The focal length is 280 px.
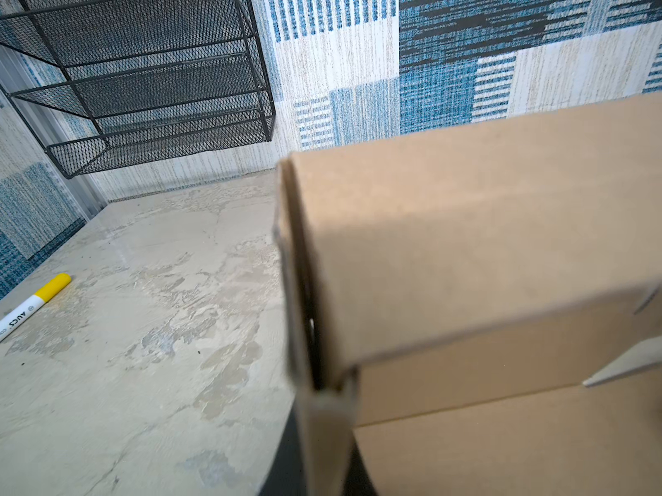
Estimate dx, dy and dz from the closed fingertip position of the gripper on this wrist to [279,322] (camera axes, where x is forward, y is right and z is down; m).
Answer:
(0.143, -0.041, 0.012)

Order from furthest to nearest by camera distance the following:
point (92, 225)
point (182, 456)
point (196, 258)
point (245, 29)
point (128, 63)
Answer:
point (92, 225), point (128, 63), point (245, 29), point (196, 258), point (182, 456)

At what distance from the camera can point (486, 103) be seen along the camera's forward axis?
1.741 feet

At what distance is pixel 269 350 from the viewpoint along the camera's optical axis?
0.716ft

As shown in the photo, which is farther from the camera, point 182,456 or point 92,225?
point 92,225

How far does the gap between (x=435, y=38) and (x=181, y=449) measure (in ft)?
1.980

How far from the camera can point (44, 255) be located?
1.499 ft

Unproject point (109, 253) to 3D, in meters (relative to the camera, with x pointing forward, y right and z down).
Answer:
(0.372, -0.307, 0.007)

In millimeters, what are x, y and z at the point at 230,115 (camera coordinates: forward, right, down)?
(472, -176, -218)

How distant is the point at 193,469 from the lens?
0.163 m

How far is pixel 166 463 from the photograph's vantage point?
0.167 meters

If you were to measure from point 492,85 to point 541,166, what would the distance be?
58.2cm

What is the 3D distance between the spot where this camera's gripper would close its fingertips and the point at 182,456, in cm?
13.4

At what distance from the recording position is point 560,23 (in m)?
0.476

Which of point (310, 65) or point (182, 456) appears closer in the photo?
point (182, 456)

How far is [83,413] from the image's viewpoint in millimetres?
200

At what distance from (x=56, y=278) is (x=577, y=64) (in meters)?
0.869

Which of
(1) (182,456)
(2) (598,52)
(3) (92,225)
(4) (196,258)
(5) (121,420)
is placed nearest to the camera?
(1) (182,456)

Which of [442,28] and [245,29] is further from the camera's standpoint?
[442,28]

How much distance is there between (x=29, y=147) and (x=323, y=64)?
20.53 inches

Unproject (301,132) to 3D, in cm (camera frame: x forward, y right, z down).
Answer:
(51.9, -5.7, -20.6)

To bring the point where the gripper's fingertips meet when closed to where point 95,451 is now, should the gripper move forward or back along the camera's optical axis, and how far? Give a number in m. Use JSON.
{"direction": "forward", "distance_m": 0.082}

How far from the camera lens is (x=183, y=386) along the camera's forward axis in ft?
0.674

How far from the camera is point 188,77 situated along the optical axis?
44.1 centimetres

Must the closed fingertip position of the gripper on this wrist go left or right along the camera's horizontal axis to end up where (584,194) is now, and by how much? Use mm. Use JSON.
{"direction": "right", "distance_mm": 54}

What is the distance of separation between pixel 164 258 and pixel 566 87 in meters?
0.735

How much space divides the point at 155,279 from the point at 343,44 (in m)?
0.443
